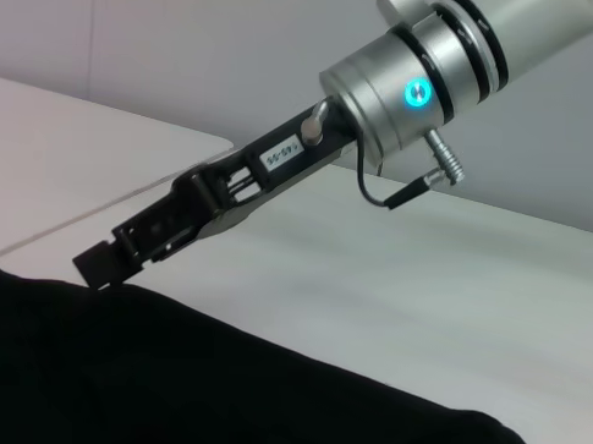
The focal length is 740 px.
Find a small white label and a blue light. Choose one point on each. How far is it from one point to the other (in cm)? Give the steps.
Small white label: pixel (285, 151), depth ≈ 41.7 cm
Blue light: pixel (418, 92), depth ≈ 41.2 cm
Offset across the image ≈ 8.1 cm
Depth offset = 41.7 - 41.2 = 0.5 cm
Total distance = √(offset across the image² + depth offset²) = √(8.1² + 0.5²) = 8.1 cm
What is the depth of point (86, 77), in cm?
94.8
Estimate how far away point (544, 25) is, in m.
0.426
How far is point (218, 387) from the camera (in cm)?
39.3
